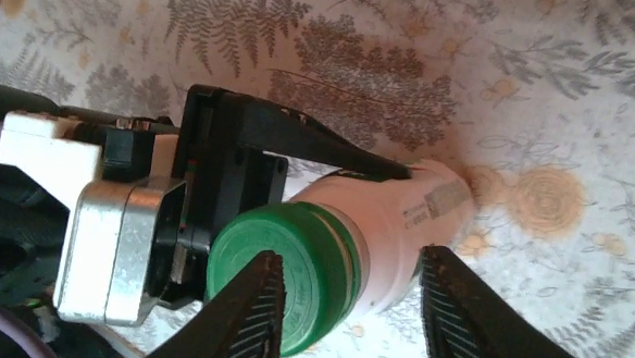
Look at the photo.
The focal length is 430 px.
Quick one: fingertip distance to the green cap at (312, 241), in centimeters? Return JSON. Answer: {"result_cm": 2.1}
